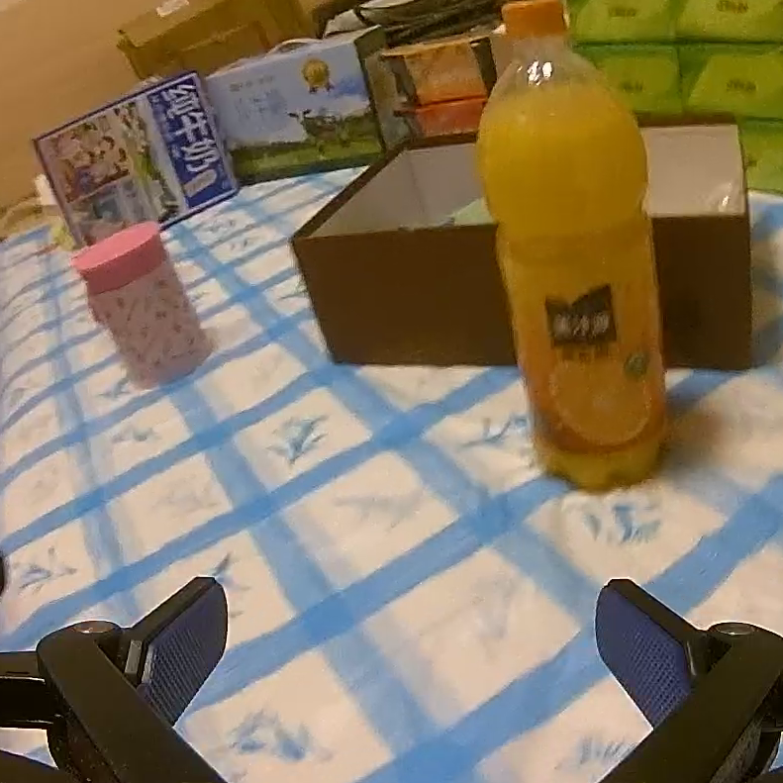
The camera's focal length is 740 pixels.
[request] Move the bottle, not the camera: which way, horizontally, gets it centred in the image?
[reply] left
[request] Is the width of the bottle larger than 0.17m? Write 1 for yes and 0 for no.
[reply] 0
